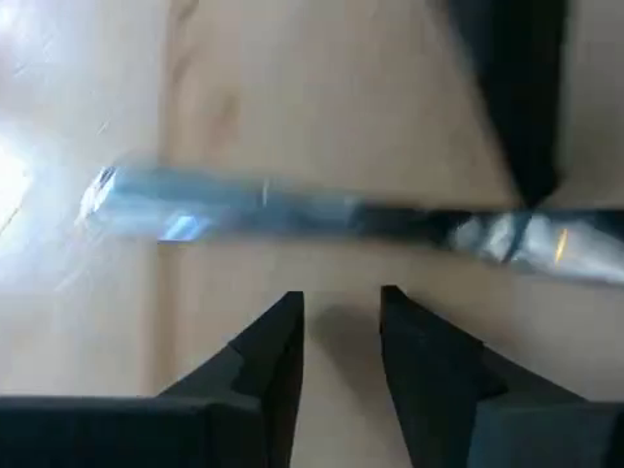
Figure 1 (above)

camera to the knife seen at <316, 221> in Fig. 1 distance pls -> Estimated at 10.7 cm.
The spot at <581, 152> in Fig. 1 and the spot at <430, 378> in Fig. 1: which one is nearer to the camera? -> The nearer one is the spot at <430, 378> in Fig. 1.
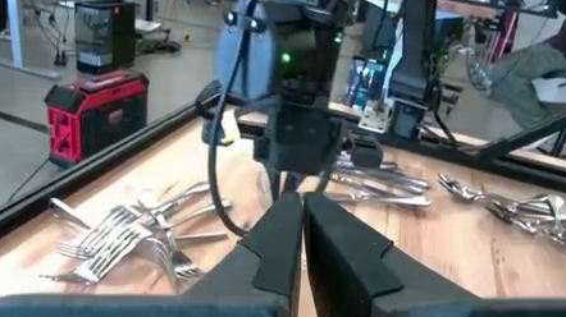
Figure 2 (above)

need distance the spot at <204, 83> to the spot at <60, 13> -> Estimated: 144.8 cm.
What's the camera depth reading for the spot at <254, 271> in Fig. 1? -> Roughly 10.7 cm from the viewpoint.
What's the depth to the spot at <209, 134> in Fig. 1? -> Close to 11.7 cm.
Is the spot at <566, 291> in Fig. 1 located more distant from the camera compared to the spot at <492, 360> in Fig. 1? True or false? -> True
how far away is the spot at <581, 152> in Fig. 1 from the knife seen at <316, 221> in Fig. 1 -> 6.4 cm
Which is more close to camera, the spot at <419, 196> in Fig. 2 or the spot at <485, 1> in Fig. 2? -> The spot at <419, 196> in Fig. 2 is closer.
